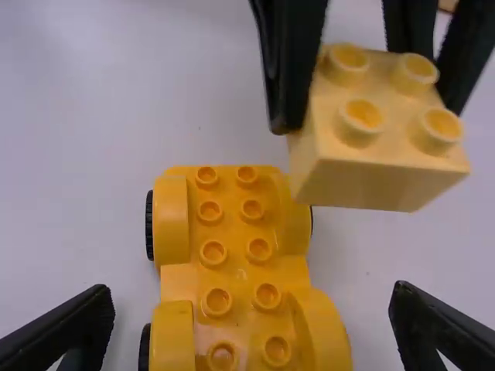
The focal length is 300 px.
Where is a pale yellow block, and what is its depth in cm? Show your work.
Pixel: (379, 183)
Opposite edges: (304, 122), (462, 134)
Size in pixels = √((462 − 304)² + (134 − 122)²) = 158 px
True size ≈ 3.1 cm
Distance from the camera = focal length × true size / size in pixels = 300 × 3.1 / 158 = 5.9 cm
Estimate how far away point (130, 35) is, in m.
0.202
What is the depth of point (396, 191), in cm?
6.5
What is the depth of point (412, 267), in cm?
13.9
